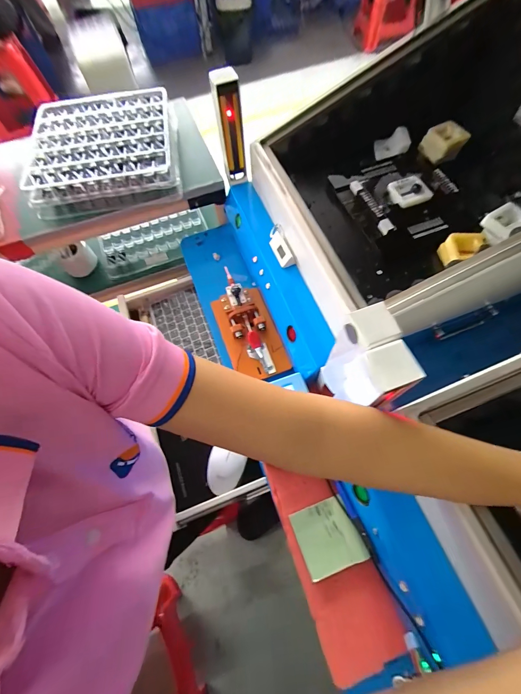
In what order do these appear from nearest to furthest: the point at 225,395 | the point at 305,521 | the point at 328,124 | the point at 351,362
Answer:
the point at 225,395
the point at 305,521
the point at 351,362
the point at 328,124

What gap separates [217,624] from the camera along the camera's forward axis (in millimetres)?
868

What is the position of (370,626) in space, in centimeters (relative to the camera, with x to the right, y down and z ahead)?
(12.6, 32.2, 34.4)

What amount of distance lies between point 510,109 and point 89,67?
2.454 metres

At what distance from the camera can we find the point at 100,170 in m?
0.502

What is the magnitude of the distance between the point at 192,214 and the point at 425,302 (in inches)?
24.02

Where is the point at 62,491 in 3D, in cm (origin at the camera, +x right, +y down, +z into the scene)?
(-12.6, 9.2, 19.0)

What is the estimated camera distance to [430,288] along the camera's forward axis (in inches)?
13.43

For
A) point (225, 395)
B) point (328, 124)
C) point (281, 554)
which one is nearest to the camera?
point (225, 395)

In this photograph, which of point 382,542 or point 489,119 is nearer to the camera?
point 382,542

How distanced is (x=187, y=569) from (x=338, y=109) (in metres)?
1.200

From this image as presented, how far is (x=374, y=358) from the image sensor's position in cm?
24.8

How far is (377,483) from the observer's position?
0.255 meters

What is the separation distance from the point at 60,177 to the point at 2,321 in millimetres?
485

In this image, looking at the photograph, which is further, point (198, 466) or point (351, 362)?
point (198, 466)

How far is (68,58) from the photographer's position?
1937mm

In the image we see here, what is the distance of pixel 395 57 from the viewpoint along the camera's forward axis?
460 millimetres

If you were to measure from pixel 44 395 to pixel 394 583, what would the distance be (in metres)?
0.390

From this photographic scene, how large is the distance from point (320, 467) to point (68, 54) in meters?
2.893

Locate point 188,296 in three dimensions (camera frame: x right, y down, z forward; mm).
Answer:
(-151, -107, 631)

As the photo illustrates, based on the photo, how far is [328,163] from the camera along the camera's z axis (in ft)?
1.827

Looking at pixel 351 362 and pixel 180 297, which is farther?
pixel 180 297

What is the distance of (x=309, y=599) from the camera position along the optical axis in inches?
14.25
